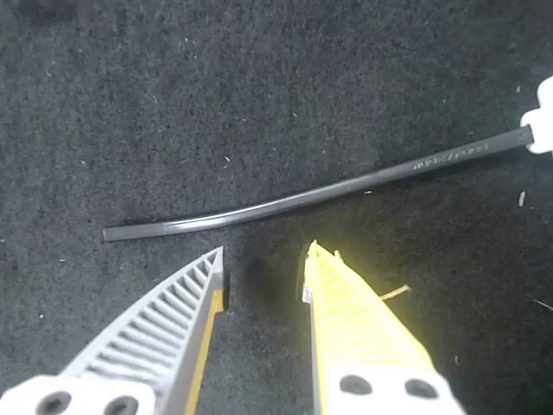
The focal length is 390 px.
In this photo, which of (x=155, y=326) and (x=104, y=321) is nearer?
(x=155, y=326)

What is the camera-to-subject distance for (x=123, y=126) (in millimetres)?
134

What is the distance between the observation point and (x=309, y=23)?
0.406 feet

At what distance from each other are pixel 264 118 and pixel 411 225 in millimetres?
57

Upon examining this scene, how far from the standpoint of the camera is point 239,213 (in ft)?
0.421

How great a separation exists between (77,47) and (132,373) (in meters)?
0.112

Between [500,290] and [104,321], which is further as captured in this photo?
[104,321]

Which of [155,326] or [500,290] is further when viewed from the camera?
[500,290]

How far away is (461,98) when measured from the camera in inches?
4.63

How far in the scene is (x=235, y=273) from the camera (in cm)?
13.0

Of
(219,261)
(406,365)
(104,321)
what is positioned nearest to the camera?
(406,365)

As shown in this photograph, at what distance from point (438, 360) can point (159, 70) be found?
0.421 feet

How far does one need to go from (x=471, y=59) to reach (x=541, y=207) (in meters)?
0.048

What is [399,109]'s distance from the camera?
0.120 metres

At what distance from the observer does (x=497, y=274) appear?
4.63 inches

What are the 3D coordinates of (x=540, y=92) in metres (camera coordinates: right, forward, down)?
(0.079, 0.113, -0.032)

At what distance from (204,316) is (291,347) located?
0.135 ft

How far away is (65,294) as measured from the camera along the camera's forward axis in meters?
0.139

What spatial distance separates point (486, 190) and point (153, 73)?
0.365 feet

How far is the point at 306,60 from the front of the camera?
0.124 meters

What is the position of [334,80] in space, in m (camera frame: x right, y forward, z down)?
(0.021, 0.123, -0.038)

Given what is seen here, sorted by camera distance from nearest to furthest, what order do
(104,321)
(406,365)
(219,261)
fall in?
(406,365) < (219,261) < (104,321)

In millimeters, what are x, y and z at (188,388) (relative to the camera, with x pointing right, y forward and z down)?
(-17, 84, 40)
